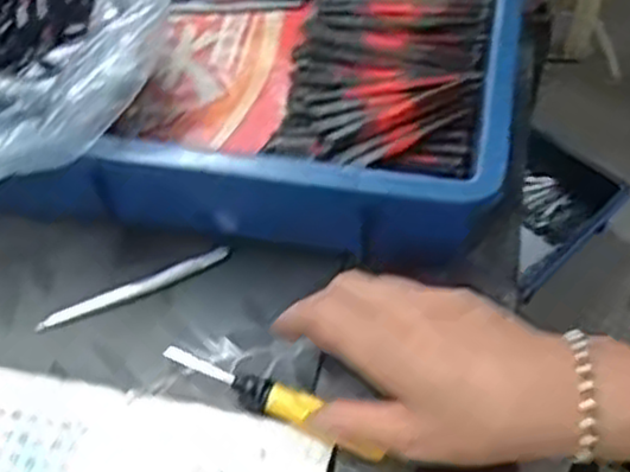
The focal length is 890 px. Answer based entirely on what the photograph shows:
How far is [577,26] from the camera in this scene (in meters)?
1.554

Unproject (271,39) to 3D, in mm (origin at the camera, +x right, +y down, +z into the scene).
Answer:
(-31, -139, 631)

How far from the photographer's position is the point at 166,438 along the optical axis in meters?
0.435

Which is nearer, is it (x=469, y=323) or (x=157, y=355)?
(x=469, y=323)

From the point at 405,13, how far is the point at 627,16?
4.125 feet

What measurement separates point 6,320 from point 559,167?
102.9 cm

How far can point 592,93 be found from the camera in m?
1.572

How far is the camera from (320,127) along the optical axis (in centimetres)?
47.4

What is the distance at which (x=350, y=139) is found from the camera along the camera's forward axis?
0.470 metres

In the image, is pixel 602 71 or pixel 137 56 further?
pixel 602 71

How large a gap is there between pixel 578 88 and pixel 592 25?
0.111 metres

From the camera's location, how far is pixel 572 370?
14.08 inches

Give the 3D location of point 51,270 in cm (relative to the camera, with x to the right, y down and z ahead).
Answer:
(-14.9, 2.0, 50.6)

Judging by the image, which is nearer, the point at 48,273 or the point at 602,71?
the point at 48,273

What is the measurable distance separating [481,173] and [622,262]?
1014 millimetres

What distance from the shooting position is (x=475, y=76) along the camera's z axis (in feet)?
1.694

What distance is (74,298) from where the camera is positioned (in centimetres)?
49.5

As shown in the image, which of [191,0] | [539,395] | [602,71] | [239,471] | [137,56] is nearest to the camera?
[539,395]

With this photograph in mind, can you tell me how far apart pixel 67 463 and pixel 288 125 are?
20.4cm

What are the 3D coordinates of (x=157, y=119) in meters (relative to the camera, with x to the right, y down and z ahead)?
(-0.103, -0.076, 0.583)

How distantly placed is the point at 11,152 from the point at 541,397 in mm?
279

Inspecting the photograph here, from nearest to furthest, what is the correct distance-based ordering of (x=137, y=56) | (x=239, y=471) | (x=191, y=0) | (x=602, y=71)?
(x=239, y=471), (x=137, y=56), (x=191, y=0), (x=602, y=71)

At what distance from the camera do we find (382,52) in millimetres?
510
